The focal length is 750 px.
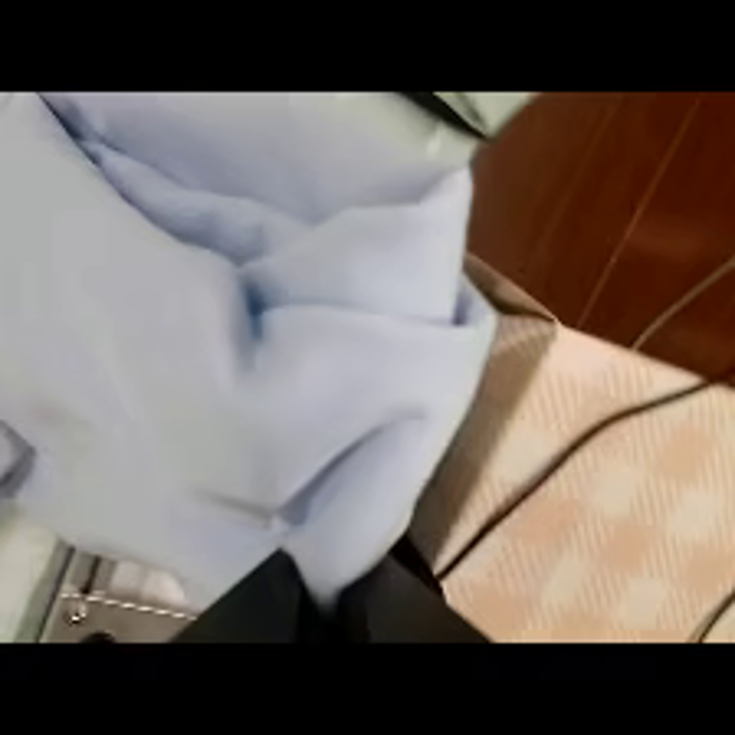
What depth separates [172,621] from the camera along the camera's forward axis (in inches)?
16.07
